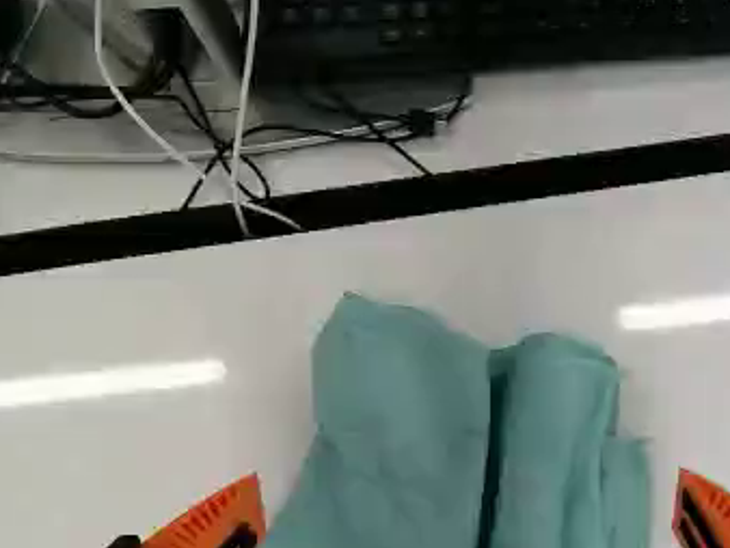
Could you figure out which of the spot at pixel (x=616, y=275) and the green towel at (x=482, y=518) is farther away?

the spot at pixel (x=616, y=275)

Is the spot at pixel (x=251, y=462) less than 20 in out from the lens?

yep

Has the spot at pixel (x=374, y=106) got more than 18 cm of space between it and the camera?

yep

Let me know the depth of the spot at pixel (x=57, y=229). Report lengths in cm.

about 39.4 cm

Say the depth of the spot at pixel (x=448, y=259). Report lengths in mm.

about 341 mm

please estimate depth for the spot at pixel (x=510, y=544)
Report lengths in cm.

about 23.2 cm

